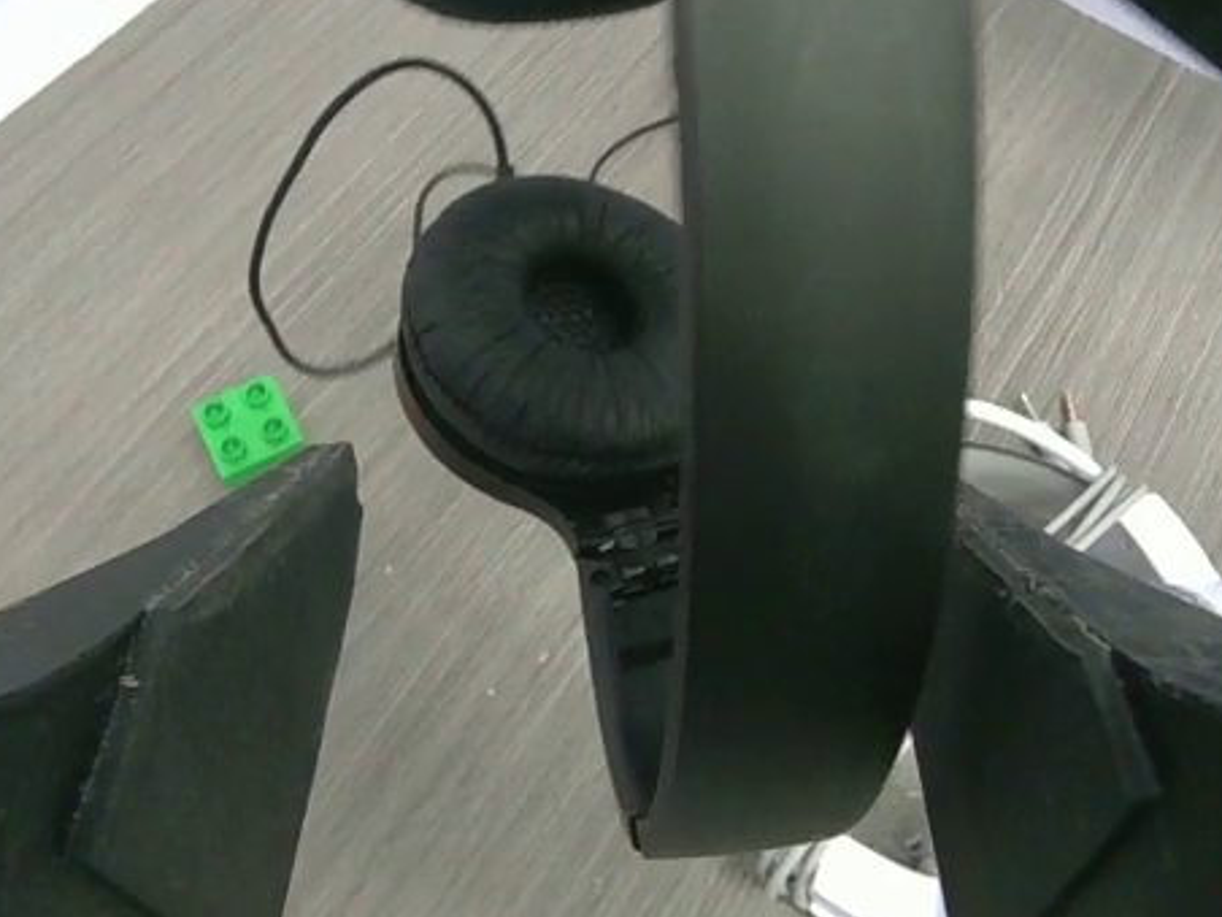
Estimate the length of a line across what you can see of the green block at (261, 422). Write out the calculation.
Actual size: about 3.2 cm
Endpoints: (209, 449), (291, 408)
Size in the image = sqrt((291 - 209)^2 + (449 - 408)^2) = 92 px
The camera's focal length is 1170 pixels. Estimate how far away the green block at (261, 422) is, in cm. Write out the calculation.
Depth = focal length * actual size / size in the image = 1170 * 3.2 / 92 = 40.7 cm
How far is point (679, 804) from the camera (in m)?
0.11
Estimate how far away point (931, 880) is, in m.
0.33
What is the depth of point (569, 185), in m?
0.24
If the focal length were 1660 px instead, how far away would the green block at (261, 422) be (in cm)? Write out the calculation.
Depth = focal length * actual size / size in the image = 1660 * 3.2 / 92 = 57.7 cm
